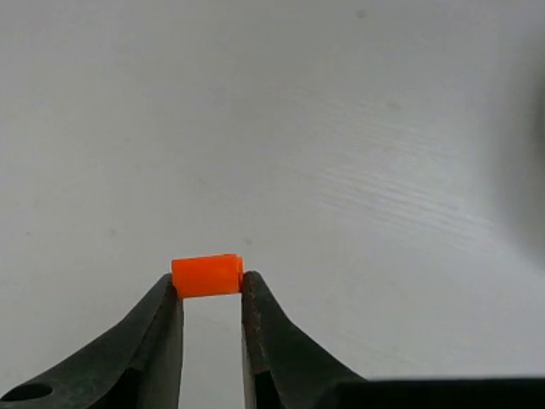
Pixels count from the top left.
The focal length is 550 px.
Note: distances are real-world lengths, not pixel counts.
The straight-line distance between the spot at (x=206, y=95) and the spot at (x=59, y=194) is 0.116 m.
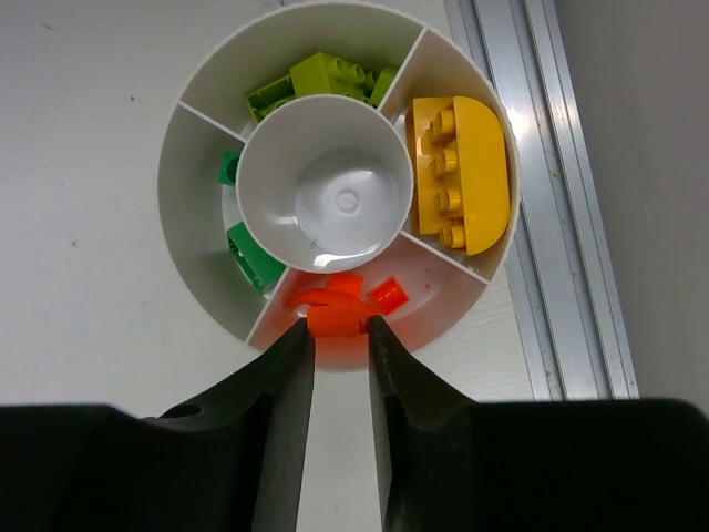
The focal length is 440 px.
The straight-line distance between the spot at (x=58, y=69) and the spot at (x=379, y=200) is 0.224 m.
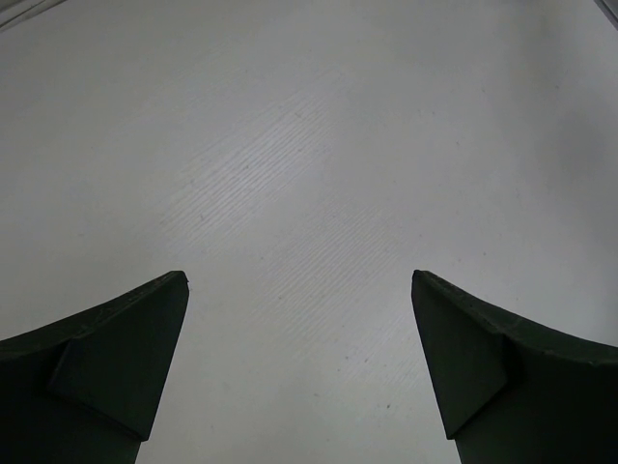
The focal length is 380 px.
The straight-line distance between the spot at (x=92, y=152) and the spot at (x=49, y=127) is 0.039 m.
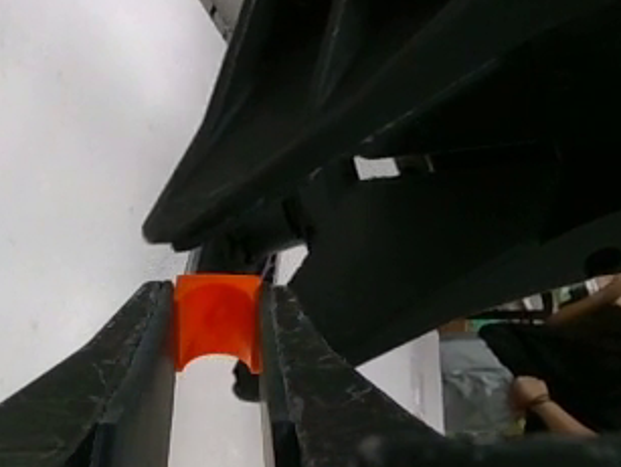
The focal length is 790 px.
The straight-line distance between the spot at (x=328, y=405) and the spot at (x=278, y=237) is 0.591 m.
